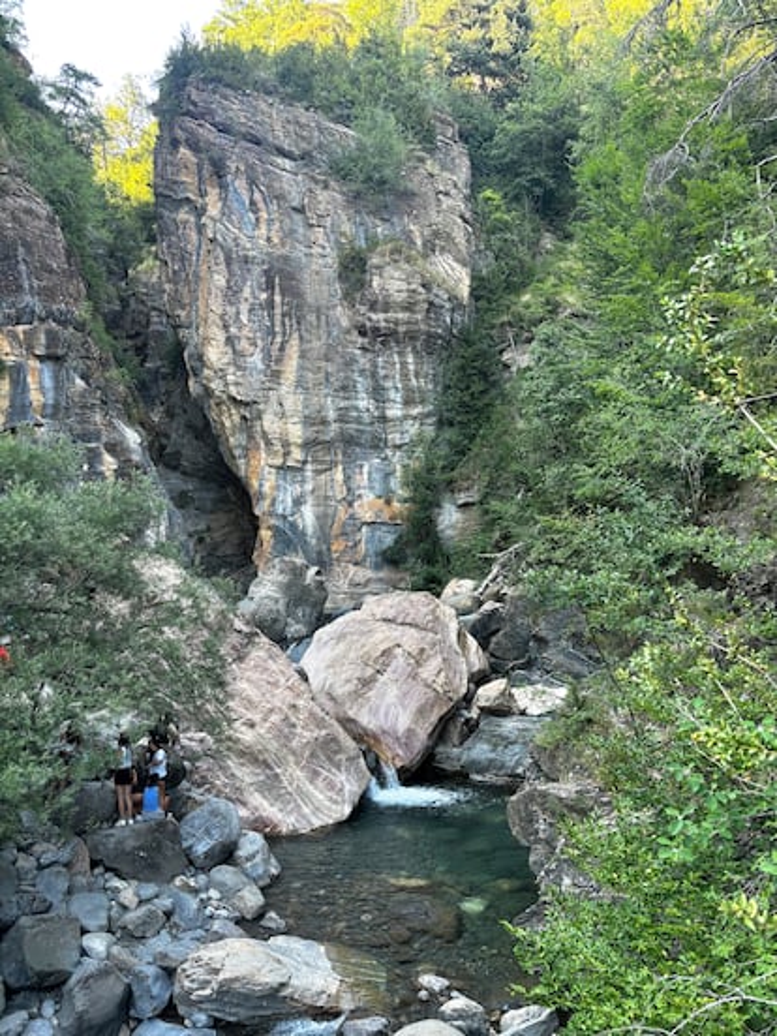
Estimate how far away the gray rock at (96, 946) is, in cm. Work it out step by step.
Opposite edges: (81, 942), (114, 942)
Physical size ≈ 29.4 cm
Size in pixels = 114 − 81 = 33 px
Focal length ≈ 740 px
Distance from the camera = focal length × physical size ÷ size in pixels = 740 × 29.4 ÷ 33 = 659.3 cm
